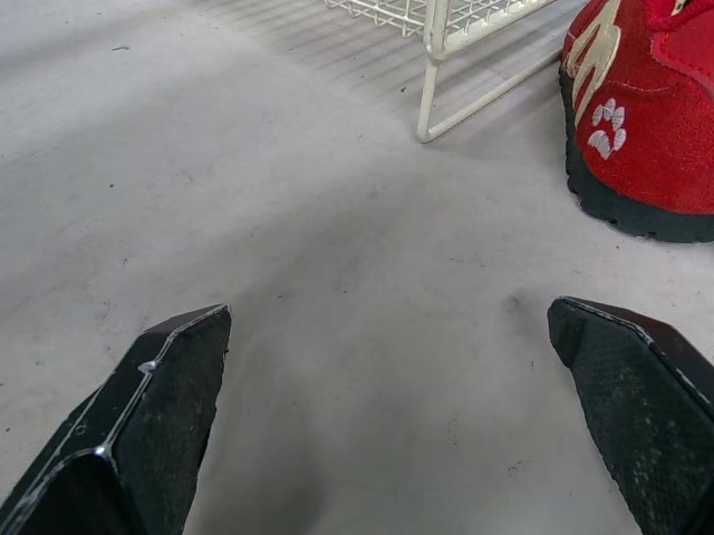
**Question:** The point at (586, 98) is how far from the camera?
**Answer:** 5.7 inches

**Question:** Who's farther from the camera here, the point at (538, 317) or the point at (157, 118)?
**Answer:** the point at (157, 118)

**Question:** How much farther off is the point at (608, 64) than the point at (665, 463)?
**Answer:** 2.8 inches

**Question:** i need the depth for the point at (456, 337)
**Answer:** 4.7 inches

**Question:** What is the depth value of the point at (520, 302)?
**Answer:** 4.9 inches

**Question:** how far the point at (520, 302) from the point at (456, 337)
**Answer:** 0.9 inches

